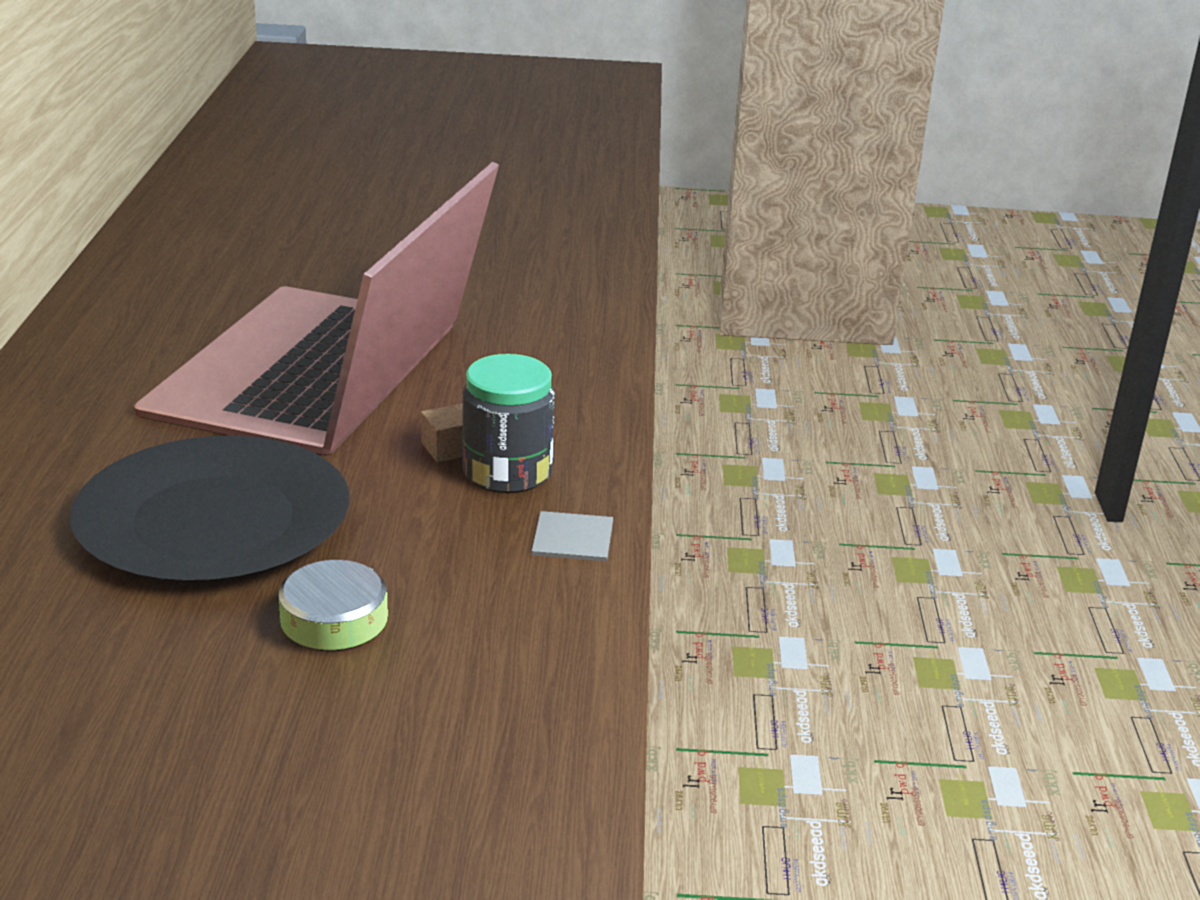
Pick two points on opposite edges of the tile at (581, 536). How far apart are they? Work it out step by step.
Actual size ≈ 6.5 cm
Edges: (536, 533), (609, 539)
Apparent size = sqrt((609 - 536)^2 + (539 - 533)^2) = 73 px
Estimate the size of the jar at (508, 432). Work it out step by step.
Actual size ≈ 12.7 cm
Edges: (508, 354), (508, 492)
Apparent size = 492 - 354 = 138 px
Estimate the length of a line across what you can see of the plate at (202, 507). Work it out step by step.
Actual size ≈ 23.9 cm
Edges: (70, 516), (349, 498)
Apparent size = sqrt((349 - 70)^2 + (516 - 498)^2) = 280 px
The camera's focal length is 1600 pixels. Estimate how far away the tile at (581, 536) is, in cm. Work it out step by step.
Distance from the camera = focal length * actual size / apparent size = 1600 * 6.5 / 73 = 142.5 cm
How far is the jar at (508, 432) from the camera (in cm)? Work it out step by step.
Distance from the camera = focal length * actual size / apparent size = 1600 * 12.7 / 138 = 147.2 cm
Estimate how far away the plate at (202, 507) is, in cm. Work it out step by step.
Distance from the camera = focal length * actual size / apparent size = 1600 * 23.9 / 280 = 136.6 cm
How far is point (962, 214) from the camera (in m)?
4.480
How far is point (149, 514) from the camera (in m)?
1.414
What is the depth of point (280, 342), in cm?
170.1
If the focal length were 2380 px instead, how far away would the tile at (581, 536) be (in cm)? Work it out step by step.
Distance from the camera = focal length * actual size / apparent size = 2380 * 6.5 / 73 = 211.9 cm
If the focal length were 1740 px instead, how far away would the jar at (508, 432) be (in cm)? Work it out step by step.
Distance from the camera = focal length * actual size / apparent size = 1740 * 12.7 / 138 = 160.1 cm
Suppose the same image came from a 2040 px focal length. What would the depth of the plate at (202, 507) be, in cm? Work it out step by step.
Distance from the camera = focal length * actual size / apparent size = 2040 * 23.9 / 280 = 174.1 cm
